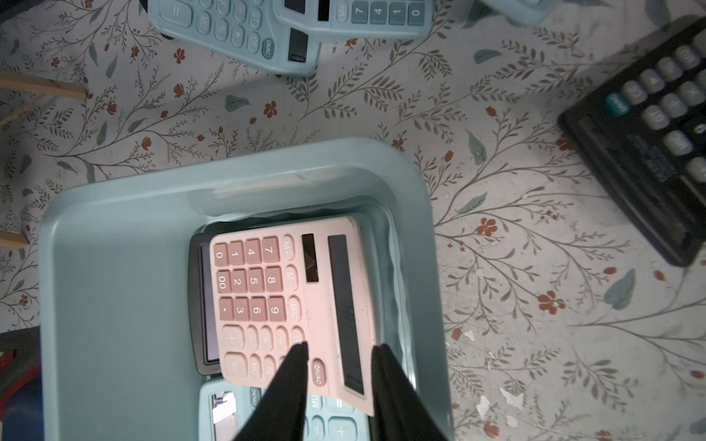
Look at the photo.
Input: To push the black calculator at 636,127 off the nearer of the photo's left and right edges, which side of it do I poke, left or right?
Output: left
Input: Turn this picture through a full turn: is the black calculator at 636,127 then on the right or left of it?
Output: right
